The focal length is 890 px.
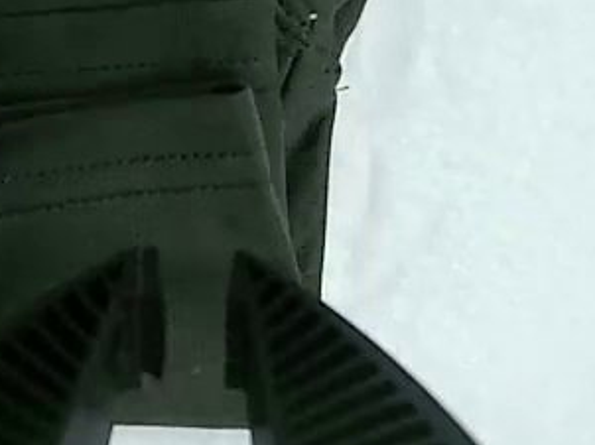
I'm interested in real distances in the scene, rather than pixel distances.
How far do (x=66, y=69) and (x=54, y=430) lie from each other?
3.30 inches

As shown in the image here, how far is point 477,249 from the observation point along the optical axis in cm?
20.2

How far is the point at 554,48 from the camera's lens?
0.20 metres

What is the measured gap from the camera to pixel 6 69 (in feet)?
0.52

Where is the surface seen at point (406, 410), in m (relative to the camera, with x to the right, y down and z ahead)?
(0.012, 0.021, 0.102)

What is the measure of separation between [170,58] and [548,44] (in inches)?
3.40

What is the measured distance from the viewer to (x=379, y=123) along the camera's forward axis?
0.19 metres

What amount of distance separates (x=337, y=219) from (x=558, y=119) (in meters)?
0.05

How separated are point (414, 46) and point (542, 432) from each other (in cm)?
9.2

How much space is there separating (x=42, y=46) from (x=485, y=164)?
9.9 cm

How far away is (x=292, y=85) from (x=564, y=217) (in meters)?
0.07

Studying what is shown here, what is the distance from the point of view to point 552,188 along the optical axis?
204 mm

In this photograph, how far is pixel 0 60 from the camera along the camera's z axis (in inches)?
6.23

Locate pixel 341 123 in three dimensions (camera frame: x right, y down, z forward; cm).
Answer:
(0.9, -2.1, 19.0)

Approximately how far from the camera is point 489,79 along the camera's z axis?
0.20 meters

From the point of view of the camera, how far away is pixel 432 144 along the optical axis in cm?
19.6

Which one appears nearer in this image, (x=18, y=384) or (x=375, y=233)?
(x=18, y=384)

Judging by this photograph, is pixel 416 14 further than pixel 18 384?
Yes

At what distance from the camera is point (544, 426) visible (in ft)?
0.70

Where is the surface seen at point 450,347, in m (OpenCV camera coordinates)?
(0.033, 0.027, 0.204)

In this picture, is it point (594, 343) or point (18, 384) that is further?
point (594, 343)
